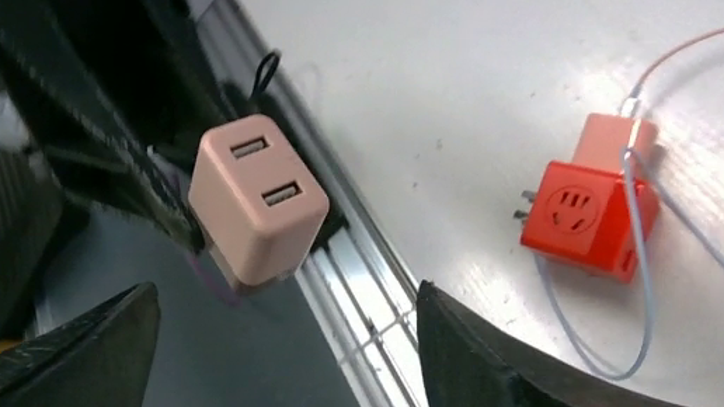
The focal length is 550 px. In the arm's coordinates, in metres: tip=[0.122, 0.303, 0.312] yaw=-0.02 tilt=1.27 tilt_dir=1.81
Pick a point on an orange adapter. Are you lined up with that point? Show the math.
Orange adapter: pixel (578, 222)
Going straight down, the gripper lands at: (583, 356)
Error right in the picture ≈ 0.021 m
Error up in the picture ≈ 0.077 m
Picture right, in the arm's axes = (cos(yaw), sin(yaw)) = (cos(-0.02), sin(-0.02)) = (1.000, -0.020)
Picture up, in the arm's axes = (-sin(yaw), cos(yaw)) = (0.020, 1.000)
Move = error right × picture right + error up × picture up = 0.021 × (1.000, -0.020) + 0.077 × (0.020, 1.000) = (0.023, 0.077) m
Goal = tip + move = (0.122, 0.303) + (0.023, 0.077) = (0.145, 0.380) m
Length of the move = √(0.023² + 0.077²) = 0.080 m
Lined up (within 0.02 m)? 0.080 ≥ 0.02, so no
